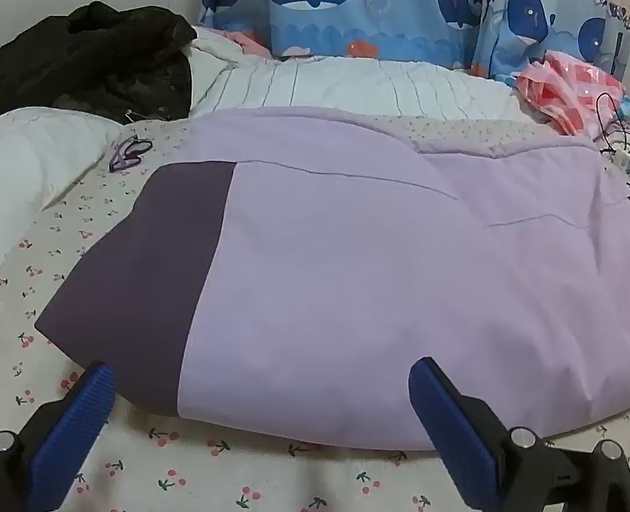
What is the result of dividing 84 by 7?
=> The result of dividing 84 by 7 is 12.
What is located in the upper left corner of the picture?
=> It is a crumpled piece of black fabric, possibly a garment.
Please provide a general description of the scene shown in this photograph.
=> A lavender fabric item with a dark purple panel at one end lies on a bed covered with a cherry-patterned sheet. Two blue-padded gripper fingers are visible at the bottom of the picture. Dark fabric, white bedding, a pink checkered item and blue material with a sea-creature print appear in the background.
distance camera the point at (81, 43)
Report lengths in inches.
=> around 18.9 inches
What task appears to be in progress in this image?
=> Handling or folding fabric.
